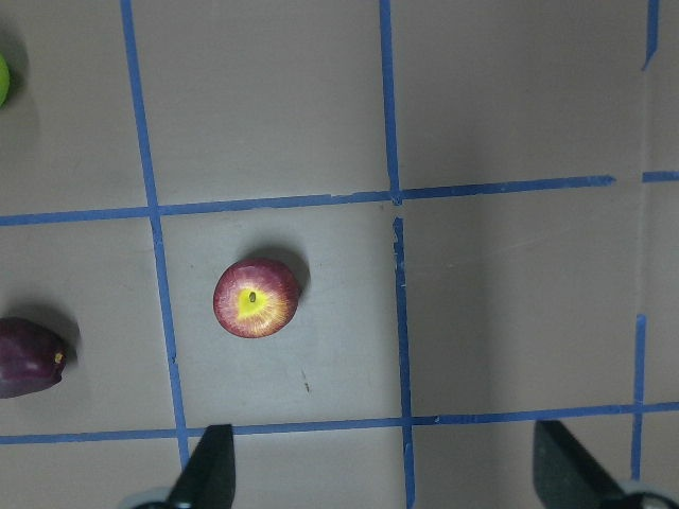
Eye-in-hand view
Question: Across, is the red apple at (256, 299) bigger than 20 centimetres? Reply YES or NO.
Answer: NO

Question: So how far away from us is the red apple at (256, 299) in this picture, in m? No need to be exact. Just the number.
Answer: 0.44

